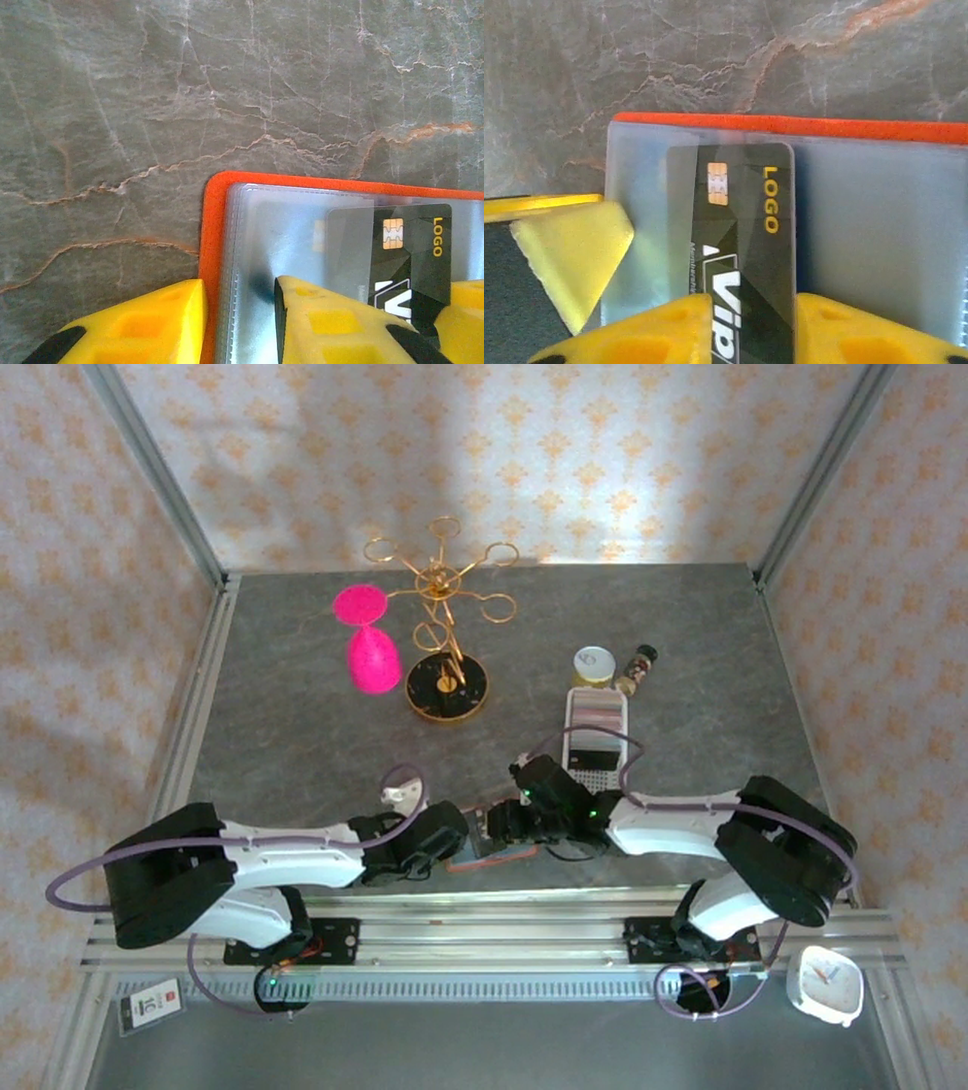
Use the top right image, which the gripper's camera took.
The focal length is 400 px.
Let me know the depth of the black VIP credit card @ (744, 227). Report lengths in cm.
About 10.0 centimeters
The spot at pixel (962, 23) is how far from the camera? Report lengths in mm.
About 79 millimeters
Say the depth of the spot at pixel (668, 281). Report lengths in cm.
About 13.3 centimeters
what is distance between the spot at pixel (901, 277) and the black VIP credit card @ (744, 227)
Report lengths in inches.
About 1.5 inches
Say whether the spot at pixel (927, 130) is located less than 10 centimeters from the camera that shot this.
Yes
